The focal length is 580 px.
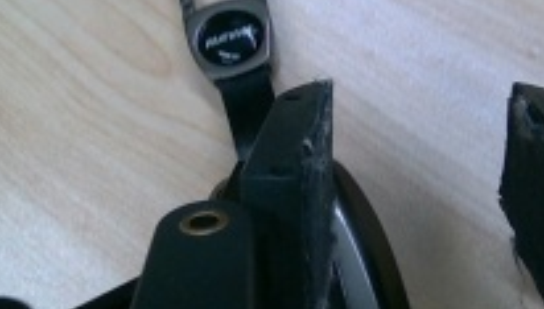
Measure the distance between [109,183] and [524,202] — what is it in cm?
9.3

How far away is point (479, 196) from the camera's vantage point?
0.126 metres

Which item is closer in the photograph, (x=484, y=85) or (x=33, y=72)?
(x=484, y=85)

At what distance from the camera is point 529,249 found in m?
0.086

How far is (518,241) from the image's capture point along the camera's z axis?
0.090 meters

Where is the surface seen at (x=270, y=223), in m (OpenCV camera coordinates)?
(0.000, 0.009, 0.076)

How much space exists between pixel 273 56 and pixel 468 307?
0.074 m

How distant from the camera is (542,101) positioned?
85 mm

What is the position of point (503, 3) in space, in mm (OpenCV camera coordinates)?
(59, -38, 137)

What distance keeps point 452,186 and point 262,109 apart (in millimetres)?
47

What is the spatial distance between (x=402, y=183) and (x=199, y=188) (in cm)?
4.6

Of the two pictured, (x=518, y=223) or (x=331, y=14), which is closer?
(x=518, y=223)

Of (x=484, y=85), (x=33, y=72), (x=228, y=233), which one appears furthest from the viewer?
(x=33, y=72)

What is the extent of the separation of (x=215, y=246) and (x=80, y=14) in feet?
0.351

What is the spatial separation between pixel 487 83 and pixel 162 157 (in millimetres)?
79

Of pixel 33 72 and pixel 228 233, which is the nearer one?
pixel 228 233

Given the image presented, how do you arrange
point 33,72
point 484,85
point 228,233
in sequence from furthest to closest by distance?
point 33,72 > point 484,85 > point 228,233

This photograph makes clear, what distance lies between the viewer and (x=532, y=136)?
0.084 metres

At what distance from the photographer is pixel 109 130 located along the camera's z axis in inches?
5.69

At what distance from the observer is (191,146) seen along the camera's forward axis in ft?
0.460

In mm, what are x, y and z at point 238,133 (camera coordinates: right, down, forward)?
(-7, -5, 134)

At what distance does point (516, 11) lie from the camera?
0.136 meters

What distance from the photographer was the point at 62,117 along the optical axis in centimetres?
14.8
